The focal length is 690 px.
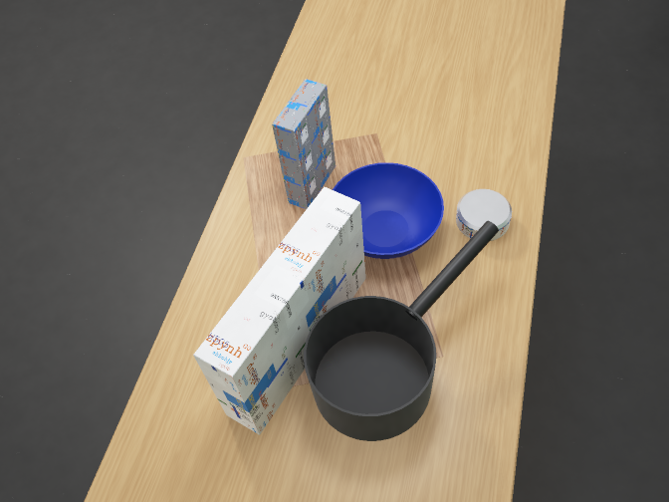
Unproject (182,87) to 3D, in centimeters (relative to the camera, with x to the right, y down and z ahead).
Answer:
(-51.9, -56.0, 235.6)

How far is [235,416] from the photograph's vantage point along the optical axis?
36.24 inches

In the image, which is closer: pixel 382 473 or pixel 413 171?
pixel 382 473

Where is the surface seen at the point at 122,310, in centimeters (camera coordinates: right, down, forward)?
(-57.1, 16.0, 186.2)

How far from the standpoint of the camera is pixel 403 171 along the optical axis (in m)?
1.104

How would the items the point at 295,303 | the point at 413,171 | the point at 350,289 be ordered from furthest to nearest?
the point at 413,171
the point at 350,289
the point at 295,303

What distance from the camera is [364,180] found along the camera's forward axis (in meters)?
1.116

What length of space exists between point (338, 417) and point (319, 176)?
0.429 meters

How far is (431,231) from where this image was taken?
3.451 feet

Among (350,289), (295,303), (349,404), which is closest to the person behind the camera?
(295,303)

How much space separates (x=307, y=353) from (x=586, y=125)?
1.563 m

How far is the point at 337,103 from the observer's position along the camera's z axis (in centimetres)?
127.9

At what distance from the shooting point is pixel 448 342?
3.225 feet

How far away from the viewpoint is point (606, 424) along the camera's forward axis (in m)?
1.583

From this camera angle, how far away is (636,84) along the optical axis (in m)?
2.203

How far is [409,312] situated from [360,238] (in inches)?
5.01

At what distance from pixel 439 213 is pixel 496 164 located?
18.4 cm

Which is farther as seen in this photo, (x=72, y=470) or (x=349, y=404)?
(x=72, y=470)

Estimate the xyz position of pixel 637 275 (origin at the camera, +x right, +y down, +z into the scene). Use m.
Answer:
(0.801, 0.064, 1.802)

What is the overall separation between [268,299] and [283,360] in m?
0.104

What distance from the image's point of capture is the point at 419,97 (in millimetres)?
1272

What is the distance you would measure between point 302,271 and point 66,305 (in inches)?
49.45
